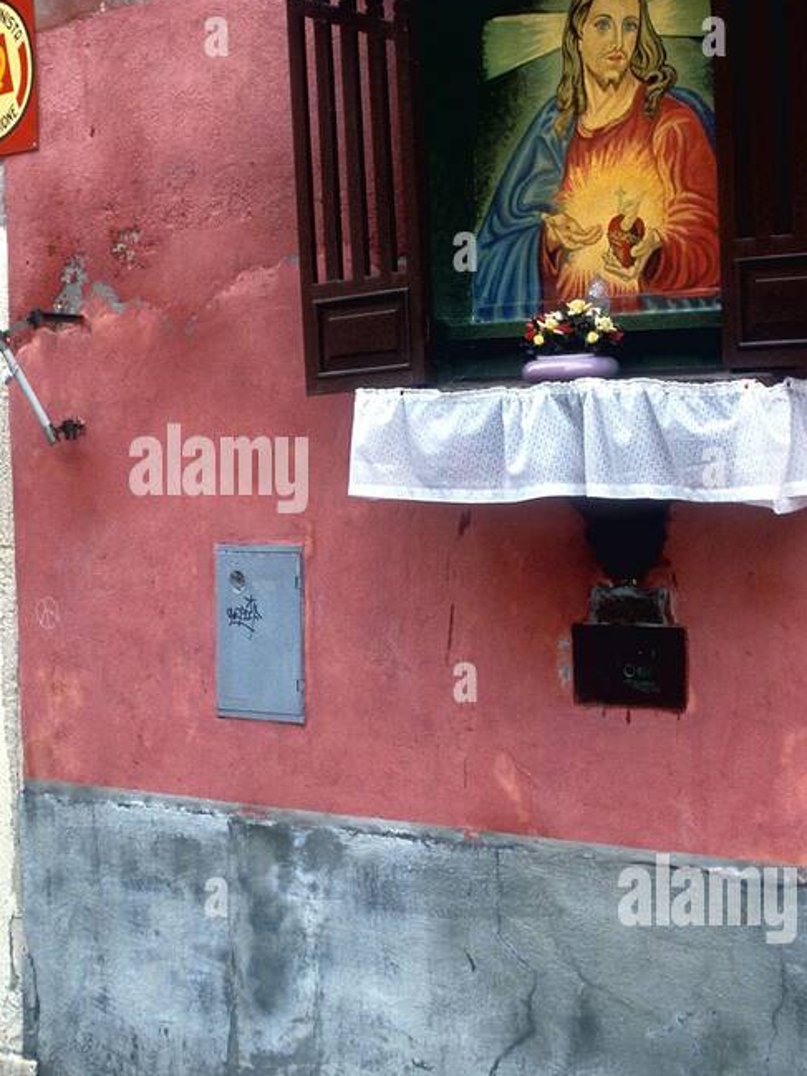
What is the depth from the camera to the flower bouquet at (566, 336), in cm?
594.5
